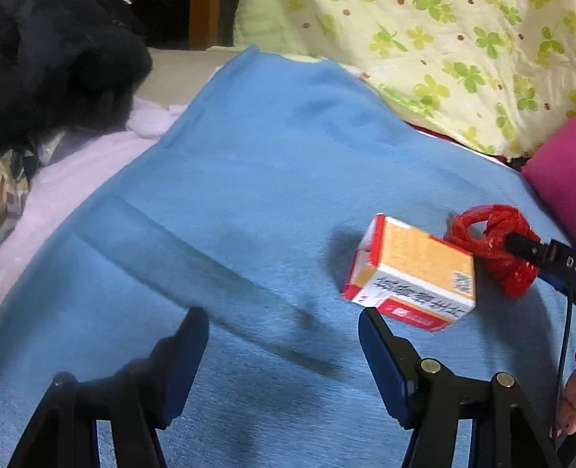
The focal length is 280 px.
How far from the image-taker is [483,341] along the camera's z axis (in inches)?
6.57

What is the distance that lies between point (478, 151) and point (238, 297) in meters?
0.674

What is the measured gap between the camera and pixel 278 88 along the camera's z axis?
38.4 centimetres

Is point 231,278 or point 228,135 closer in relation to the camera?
point 231,278

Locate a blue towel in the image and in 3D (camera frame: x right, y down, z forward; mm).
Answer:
(236, 211), at (-44, -19, 236)

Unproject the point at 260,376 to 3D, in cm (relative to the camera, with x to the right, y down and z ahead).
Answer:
(-1.5, 8.0, 14.0)

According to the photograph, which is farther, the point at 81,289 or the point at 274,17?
the point at 274,17

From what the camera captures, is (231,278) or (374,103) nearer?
(231,278)

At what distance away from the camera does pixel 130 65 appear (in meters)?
0.343

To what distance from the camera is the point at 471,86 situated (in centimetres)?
54.8

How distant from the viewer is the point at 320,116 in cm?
38.4

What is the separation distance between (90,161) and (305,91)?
332 mm

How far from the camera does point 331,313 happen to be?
17.7cm

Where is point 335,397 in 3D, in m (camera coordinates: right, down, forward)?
(0.028, 0.094, 0.137)

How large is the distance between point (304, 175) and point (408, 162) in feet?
0.583

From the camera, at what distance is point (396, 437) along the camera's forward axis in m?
0.120

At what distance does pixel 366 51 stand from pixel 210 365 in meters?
0.687

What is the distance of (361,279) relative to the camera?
0.544 ft
